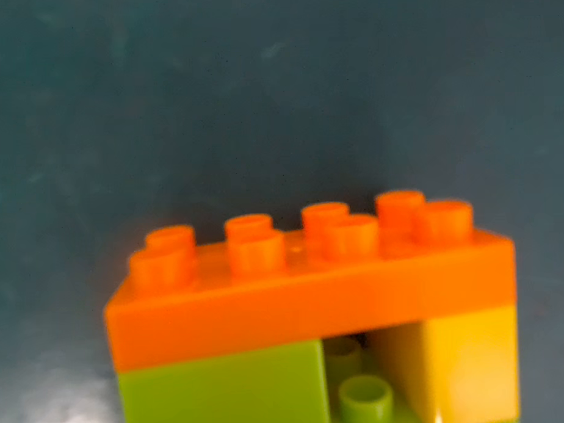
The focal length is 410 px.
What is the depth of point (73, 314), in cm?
9.5
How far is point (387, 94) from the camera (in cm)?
9.4
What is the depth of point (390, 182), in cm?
9.6
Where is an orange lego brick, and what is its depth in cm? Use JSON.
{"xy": [392, 277], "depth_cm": 6.3}
